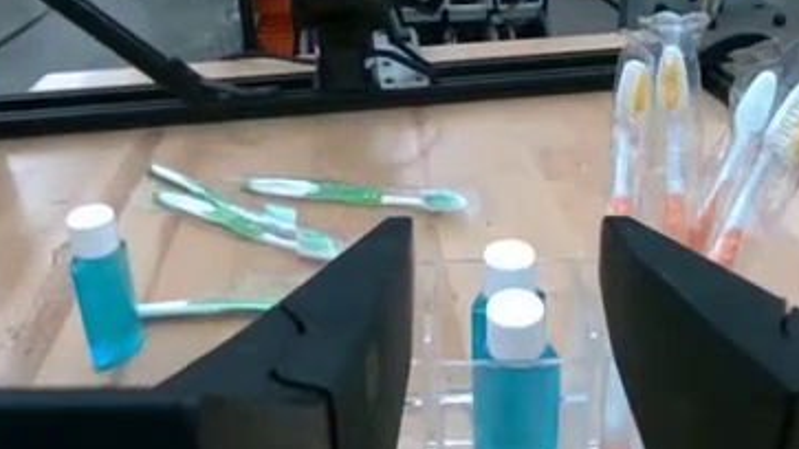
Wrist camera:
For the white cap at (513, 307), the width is 2.3 centimetres.
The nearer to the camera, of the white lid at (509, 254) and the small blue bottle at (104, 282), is the white lid.
